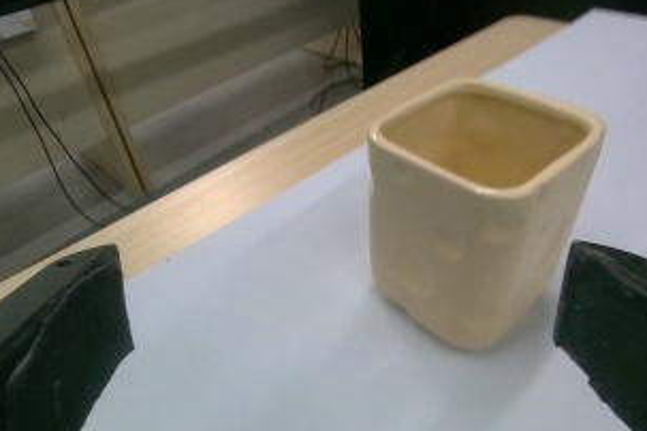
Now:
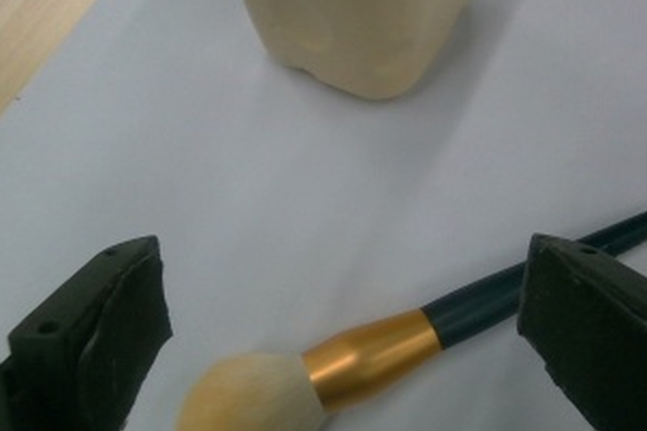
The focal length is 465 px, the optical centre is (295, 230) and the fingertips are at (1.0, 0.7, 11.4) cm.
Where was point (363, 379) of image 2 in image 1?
out of view
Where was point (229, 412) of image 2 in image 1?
out of view
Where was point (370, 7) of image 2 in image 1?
[471, 276]
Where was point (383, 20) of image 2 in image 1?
[478, 287]
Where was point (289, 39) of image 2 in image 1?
[398, 281]
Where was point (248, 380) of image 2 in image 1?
out of view
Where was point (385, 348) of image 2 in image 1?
out of view
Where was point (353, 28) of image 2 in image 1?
[453, 287]
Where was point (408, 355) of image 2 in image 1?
out of view
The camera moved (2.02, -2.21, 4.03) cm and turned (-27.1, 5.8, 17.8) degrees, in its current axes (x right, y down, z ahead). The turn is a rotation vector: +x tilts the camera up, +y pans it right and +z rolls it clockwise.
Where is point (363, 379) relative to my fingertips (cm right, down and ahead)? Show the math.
In image 1: out of view, so can't triangulate
Depth by eye ≈ 15.3 cm
Right of the camera = (x - centre x) · depth / focal length = (363 - 295) · 15.3 / 465 = 2.2 cm
Down from the camera = (y - centre y) · depth / focal length = (379 - 230) · 15.3 / 465 = 4.9 cm
From the fingertips = (right, down, depth) - fingertips = (2.2, 4.9, 15.3) - (1.0, 0.7, 11.4) = (1.2, 4.2, 3.9) cm
Is that point where the fingertips would close? no
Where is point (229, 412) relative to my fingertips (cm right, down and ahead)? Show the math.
In image 1: out of view, so can't triangulate
Depth by eye ≈ 14.7 cm
Right of the camera = (x - centre x) · depth / focal length = (229 - 295) · 14.7 / 465 = -2.1 cm
Down from the camera = (y - centre y) · depth / focal length = (412 - 230) · 14.7 / 465 = 5.8 cm
From the fingertips = (right, down, depth) - fingertips = (-2.1, 5.8, 14.7) - (1.0, 0.7, 11.4) = (-3.1, 5.1, 3.3) cm
Is that point where the fingertips would close? no
